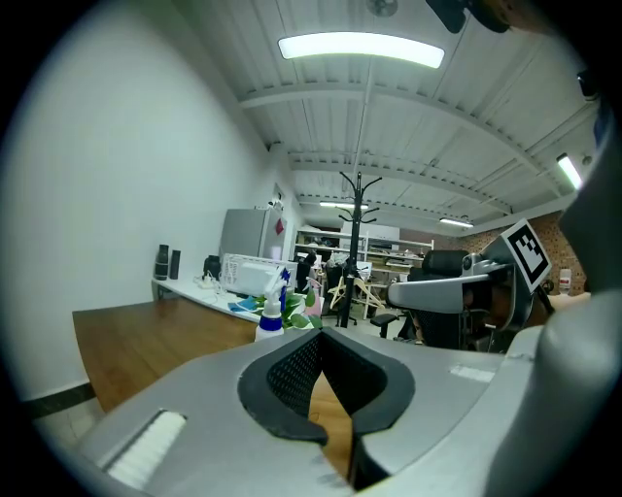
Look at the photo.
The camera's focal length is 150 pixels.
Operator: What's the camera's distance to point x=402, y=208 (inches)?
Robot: The distance between the lens and point x=402, y=208 is 132.9 inches.
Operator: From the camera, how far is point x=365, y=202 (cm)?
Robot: Point x=365, y=202 lies at roughly 353.5 centimeters from the camera.
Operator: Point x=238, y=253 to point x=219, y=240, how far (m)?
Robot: Between point x=238, y=253 and point x=219, y=240, the distance is 0.282 meters.
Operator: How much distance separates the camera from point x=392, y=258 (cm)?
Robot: The distance between the lens and point x=392, y=258 is 343.7 centimeters.
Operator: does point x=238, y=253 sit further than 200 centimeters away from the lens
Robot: no
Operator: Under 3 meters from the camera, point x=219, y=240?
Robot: yes
